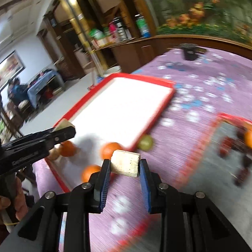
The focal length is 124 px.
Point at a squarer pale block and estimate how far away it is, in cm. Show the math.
Position in the image: (125, 163)
Edges: (122, 175), (127, 151)
Size in pixels = √((127 - 122)² + (175 - 151)²) = 25 px
Real size ≈ 2.4 cm
Depth = focal length × real size / size in pixels = 124 × 2.4 / 25 = 11.9 cm
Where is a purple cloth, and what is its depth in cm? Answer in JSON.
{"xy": [215, 94], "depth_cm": 21.2}
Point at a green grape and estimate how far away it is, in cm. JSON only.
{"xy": [145, 142], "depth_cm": 18.1}
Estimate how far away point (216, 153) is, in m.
0.137
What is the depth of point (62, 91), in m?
3.171
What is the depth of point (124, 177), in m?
0.172
